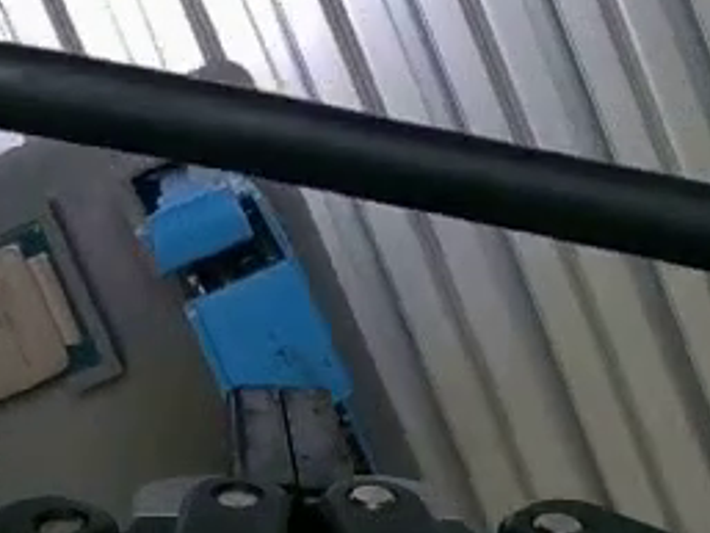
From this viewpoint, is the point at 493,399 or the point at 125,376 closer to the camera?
the point at 125,376

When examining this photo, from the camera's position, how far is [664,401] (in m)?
0.373

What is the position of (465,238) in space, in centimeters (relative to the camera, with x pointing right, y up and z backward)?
(3.4, 0.9, -35.4)

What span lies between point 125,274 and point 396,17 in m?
0.116

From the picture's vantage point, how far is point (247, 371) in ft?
0.604

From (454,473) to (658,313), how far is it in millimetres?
83

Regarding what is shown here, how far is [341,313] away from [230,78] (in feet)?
0.267

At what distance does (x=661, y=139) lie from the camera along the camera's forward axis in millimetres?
359

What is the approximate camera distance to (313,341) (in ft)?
0.609

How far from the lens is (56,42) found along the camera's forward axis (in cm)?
32.5

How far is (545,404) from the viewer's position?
1.207ft

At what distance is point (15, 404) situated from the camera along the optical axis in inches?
13.08

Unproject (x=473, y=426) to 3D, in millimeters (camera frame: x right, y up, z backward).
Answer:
(37, -50, -366)

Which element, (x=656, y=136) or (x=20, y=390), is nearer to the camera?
(x=20, y=390)

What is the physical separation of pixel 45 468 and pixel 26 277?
0.210ft

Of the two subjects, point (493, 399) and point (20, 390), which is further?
point (493, 399)

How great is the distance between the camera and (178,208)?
176 mm
